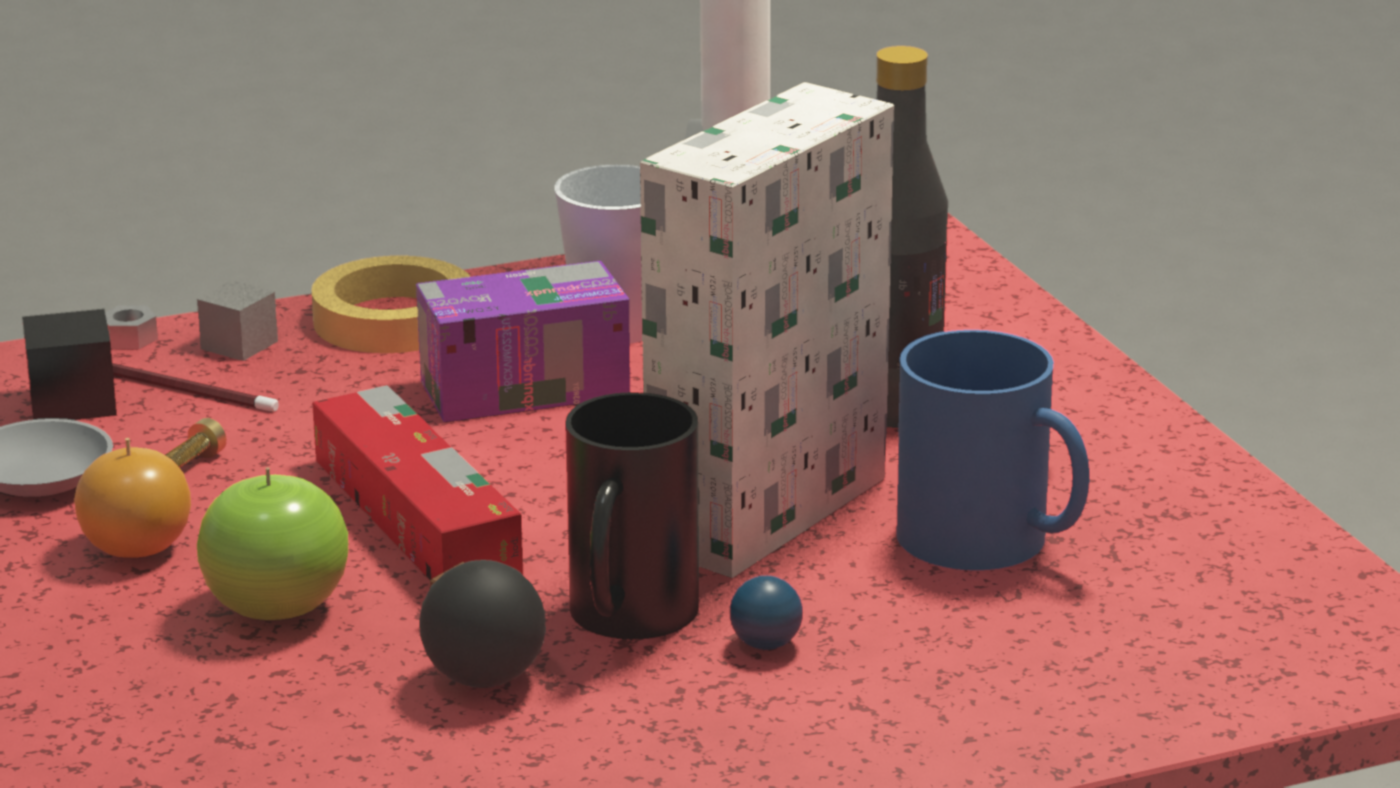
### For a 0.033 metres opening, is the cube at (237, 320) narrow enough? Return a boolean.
False

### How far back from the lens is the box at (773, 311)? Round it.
1.8 metres.

